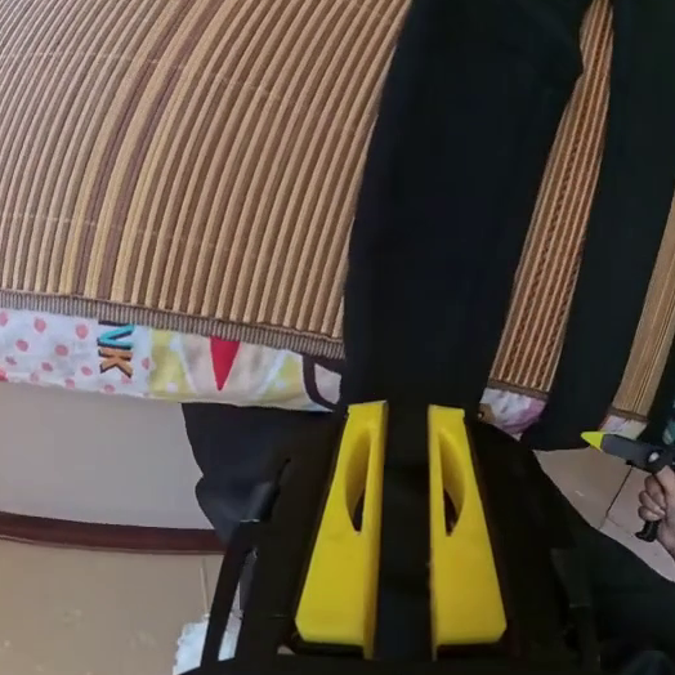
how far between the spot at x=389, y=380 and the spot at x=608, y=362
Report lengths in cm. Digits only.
30
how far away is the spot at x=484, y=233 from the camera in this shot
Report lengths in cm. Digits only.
29
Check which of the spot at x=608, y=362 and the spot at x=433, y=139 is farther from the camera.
spot at x=608, y=362
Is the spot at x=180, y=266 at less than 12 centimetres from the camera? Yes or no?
No.
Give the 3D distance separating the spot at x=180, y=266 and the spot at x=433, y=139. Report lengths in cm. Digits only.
22
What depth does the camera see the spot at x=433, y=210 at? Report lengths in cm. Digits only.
27
